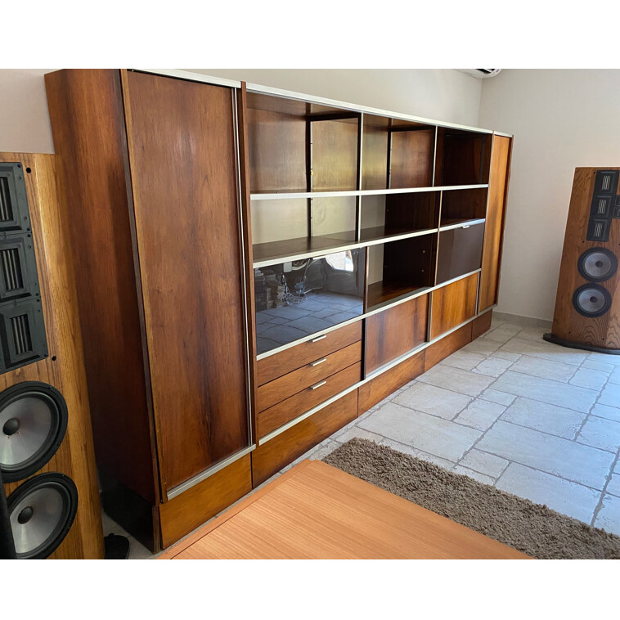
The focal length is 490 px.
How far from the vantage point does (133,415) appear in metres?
1.72

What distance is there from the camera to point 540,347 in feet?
13.0

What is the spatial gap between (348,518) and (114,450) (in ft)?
3.51

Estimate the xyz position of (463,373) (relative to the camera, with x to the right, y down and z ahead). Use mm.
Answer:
(1066, 441, 3427)

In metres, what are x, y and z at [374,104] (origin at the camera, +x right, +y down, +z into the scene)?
(0.41, -1.32, 3.19)

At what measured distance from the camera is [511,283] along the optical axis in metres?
4.58

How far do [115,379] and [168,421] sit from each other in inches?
9.6

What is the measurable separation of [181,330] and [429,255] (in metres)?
2.03

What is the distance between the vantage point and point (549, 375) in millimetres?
3379

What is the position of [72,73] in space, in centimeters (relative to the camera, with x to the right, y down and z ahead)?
(-71, -71, 149)

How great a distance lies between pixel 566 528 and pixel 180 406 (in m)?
1.54

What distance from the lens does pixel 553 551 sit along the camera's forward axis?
1.76 meters

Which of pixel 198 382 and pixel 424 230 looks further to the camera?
pixel 424 230

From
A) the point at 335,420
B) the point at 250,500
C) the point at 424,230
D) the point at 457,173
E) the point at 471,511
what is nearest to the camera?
the point at 250,500

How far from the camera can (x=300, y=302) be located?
2.22 meters

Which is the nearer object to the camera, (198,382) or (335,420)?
(198,382)

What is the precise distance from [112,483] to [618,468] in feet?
7.43

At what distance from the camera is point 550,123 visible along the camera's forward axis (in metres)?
4.11

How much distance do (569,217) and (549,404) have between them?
1.60m

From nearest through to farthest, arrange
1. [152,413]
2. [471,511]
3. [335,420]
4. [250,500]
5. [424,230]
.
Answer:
[250,500]
[152,413]
[471,511]
[335,420]
[424,230]

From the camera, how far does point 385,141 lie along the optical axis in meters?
3.21

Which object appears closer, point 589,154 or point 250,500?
point 250,500

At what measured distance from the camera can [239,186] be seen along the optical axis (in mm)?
1788
